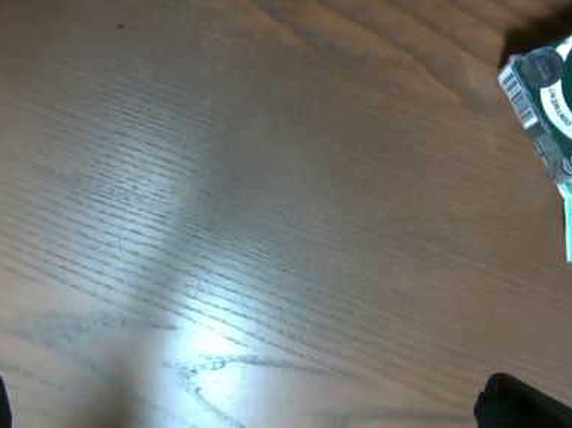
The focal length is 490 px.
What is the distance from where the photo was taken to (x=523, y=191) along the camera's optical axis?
11.09 inches

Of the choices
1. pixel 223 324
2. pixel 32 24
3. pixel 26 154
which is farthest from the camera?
pixel 223 324

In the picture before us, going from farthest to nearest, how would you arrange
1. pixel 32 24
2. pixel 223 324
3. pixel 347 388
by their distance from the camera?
pixel 347 388
pixel 223 324
pixel 32 24

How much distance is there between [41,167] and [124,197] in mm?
48

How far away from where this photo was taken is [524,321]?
1.027ft

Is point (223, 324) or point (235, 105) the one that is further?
point (223, 324)

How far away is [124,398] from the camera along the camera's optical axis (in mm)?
315

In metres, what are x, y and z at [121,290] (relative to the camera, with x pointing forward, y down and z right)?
(0.286, 0.046, -0.100)

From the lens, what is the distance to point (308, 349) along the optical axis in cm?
31.0

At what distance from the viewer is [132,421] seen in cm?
32.3

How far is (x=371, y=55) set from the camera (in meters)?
0.249

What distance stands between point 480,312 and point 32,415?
0.306 m

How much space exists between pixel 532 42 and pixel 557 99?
38 millimetres

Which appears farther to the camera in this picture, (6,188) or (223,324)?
(223,324)

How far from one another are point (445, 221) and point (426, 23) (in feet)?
0.350

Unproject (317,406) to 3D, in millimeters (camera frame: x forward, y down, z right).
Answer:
(327, 131, 21)

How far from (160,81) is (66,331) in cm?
16.9

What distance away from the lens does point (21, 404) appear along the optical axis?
0.312m

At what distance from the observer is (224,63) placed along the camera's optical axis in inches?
9.63

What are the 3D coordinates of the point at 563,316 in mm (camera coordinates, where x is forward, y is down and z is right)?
(314, 64, 170)

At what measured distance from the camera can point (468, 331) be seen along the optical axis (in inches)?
12.32

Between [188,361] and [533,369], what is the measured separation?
0.224m

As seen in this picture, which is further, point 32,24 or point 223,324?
point 223,324
